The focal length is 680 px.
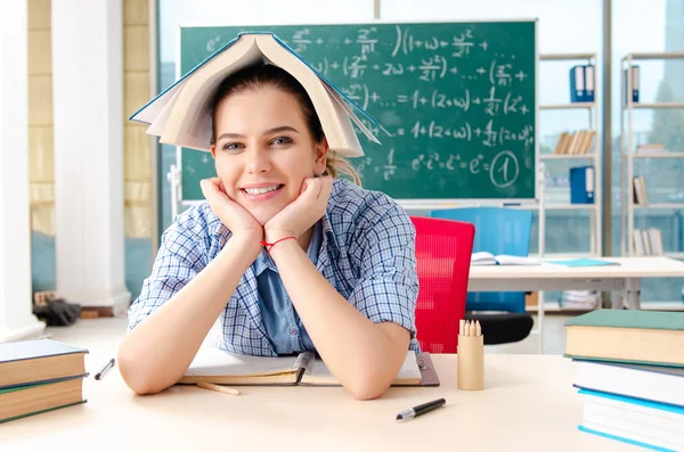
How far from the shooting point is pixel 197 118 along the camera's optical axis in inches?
48.8

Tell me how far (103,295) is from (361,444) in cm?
505

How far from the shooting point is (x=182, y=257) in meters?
1.30

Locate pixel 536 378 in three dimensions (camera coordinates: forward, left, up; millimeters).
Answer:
(1104, -315, -248)

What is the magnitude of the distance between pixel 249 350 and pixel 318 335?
10.4 inches

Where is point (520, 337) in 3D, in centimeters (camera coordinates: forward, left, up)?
(283, -74, -46)

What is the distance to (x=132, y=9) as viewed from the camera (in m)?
5.71

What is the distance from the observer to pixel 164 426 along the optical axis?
874mm

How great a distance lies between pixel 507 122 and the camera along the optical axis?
4375mm

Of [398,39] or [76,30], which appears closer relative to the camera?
[398,39]

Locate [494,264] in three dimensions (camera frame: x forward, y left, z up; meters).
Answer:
(2.82, -0.63, -0.16)

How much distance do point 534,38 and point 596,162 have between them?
159 cm

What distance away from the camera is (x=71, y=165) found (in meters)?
5.39

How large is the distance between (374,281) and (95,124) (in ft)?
15.5

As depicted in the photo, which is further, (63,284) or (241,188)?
(63,284)

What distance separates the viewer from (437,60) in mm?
4410

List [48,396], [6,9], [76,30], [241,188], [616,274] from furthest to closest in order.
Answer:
[76,30]
[6,9]
[616,274]
[241,188]
[48,396]

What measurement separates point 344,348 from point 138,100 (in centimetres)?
512

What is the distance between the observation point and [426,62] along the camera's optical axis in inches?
174

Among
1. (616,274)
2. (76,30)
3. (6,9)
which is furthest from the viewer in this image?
(76,30)

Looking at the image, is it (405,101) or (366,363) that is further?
(405,101)

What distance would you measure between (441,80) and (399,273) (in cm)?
340

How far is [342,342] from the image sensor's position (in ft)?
3.49
